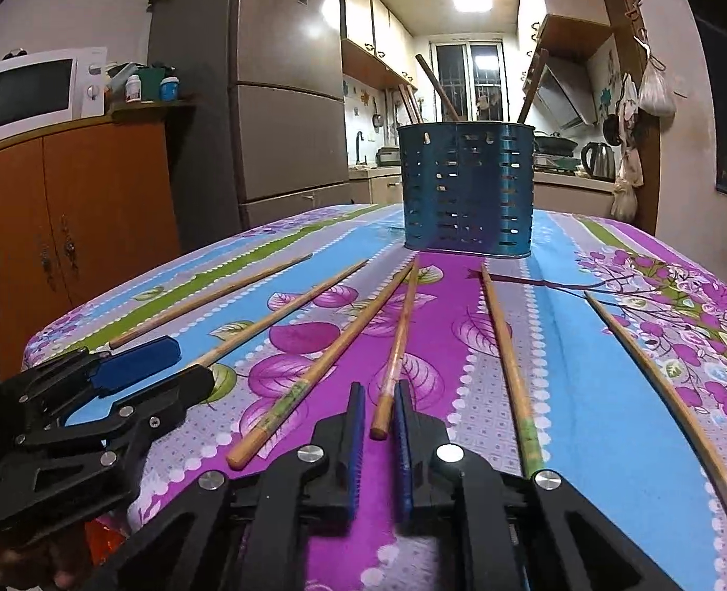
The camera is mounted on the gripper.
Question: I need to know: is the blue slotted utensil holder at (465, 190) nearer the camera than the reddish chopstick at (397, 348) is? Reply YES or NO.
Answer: NO

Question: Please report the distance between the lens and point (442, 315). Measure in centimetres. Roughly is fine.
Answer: 20 centimetres

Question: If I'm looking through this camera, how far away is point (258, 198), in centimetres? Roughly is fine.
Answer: 85 centimetres

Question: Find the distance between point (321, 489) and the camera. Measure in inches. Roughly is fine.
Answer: 3 inches

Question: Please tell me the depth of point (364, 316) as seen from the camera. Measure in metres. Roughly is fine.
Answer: 0.20 metres

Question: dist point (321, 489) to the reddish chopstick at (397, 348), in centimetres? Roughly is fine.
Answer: 10 centimetres

